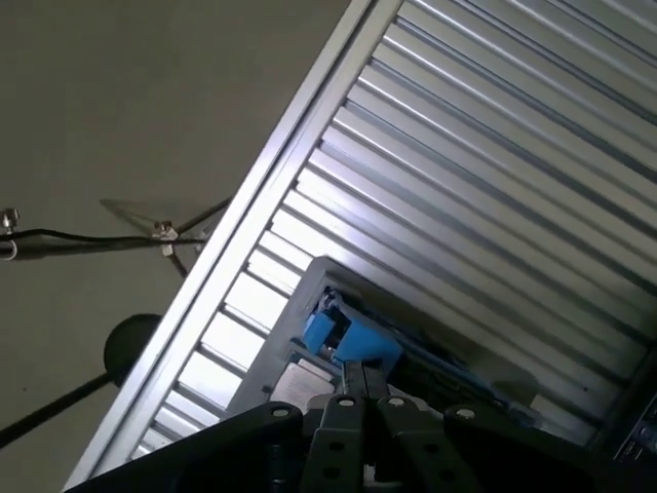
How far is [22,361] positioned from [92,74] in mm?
832

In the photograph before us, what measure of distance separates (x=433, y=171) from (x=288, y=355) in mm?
191

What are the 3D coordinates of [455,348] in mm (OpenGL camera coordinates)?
(105, -80, -335)

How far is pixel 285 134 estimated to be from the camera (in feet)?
1.104

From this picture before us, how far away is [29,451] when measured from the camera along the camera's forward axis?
1151mm

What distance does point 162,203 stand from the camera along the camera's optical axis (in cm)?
112.3

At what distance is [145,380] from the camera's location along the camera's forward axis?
338 mm

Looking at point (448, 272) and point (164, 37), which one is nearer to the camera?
point (448, 272)

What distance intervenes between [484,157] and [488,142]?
13 millimetres

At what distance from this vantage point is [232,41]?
1121 mm

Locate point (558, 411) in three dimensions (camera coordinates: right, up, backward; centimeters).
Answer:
(19.2, -13.2, -33.5)

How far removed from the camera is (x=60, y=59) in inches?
44.67

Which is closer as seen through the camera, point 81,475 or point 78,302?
point 81,475

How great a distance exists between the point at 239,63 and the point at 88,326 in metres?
0.846

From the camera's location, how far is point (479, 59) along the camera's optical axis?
13.14 inches

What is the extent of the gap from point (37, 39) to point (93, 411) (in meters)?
1.066

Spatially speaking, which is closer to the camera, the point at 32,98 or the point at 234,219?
the point at 234,219

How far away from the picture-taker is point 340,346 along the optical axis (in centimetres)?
18.1

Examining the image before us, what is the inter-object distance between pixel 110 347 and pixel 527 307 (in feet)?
3.559

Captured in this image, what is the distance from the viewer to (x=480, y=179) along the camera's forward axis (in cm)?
33.4

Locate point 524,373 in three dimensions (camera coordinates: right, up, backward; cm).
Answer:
(16.2, -10.0, -33.4)
